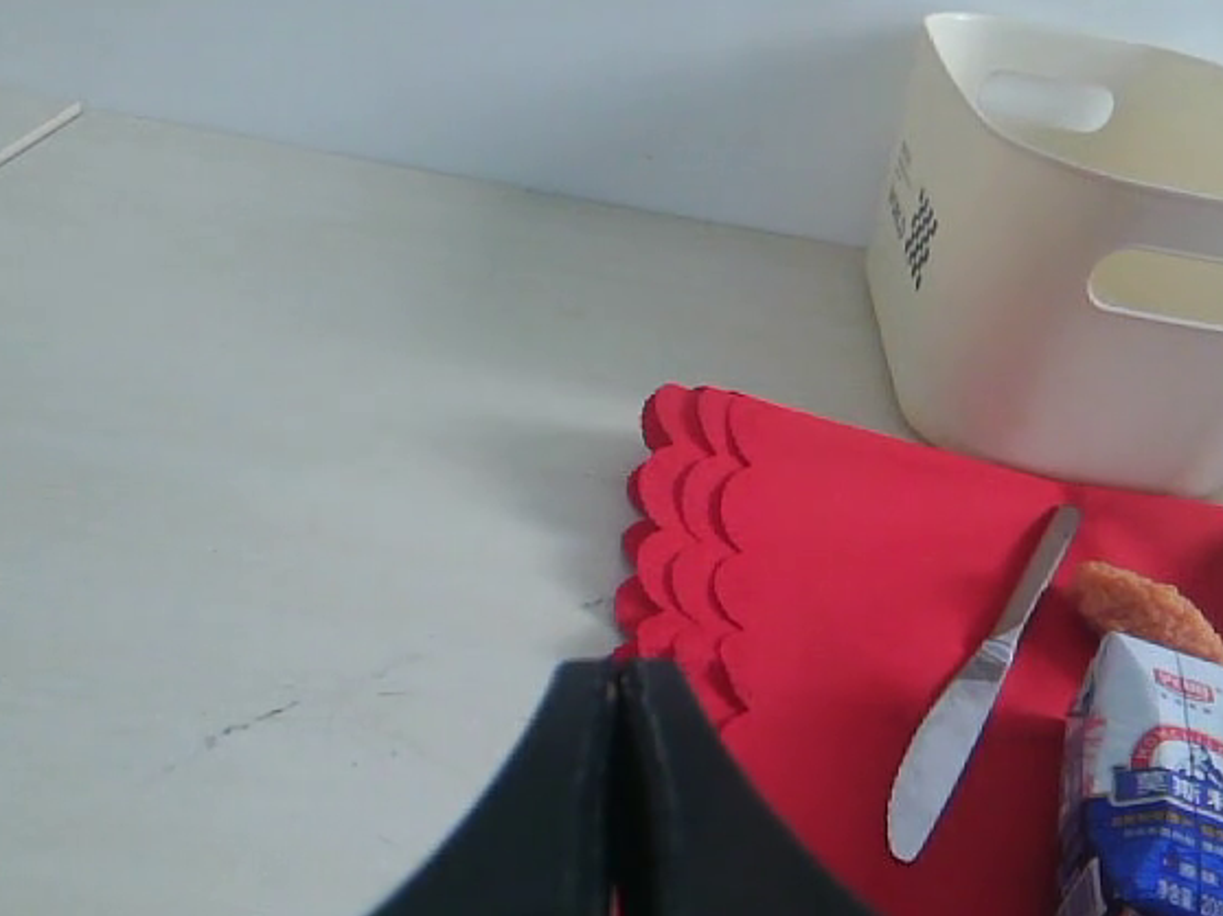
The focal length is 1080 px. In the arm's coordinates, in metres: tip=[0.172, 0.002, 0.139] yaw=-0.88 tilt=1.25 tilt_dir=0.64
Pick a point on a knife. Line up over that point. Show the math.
Knife: at (974, 695)
Where the gripper would land: below the image
Gap right in the image: about 0.143 m
Gap up in the image: about 0.158 m
Image right, in the arm's axes = (cos(yaw), sin(yaw)) = (cos(-0.88), sin(-0.88)) = (0.637, -0.771)
Image up, in the arm's axes = (-sin(yaw), cos(yaw)) = (0.771, 0.637)
Move = gap right * image right + gap up * image up = 0.143 * (0.637, -0.771) + 0.158 * (0.771, 0.637) = (0.213, -0.010) m
Target = tip + move = (0.172, 0.002) + (0.213, -0.010) = (0.385, -0.008) m
Distance to move = sqrt(0.213^2 + (-0.010)^2) = 0.213 m
Lined up already (within 0.02 m)? 0.213 >= 0.02, so no
